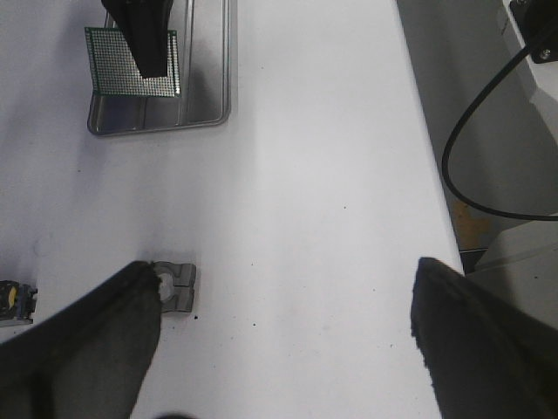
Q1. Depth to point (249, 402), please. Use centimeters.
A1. 31.1 cm.

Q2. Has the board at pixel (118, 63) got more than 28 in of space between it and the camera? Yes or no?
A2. No.

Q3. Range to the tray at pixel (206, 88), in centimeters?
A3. 43.4 cm.

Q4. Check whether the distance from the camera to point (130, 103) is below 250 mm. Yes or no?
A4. No.

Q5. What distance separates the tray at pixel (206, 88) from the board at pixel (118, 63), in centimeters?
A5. 9.5 cm.

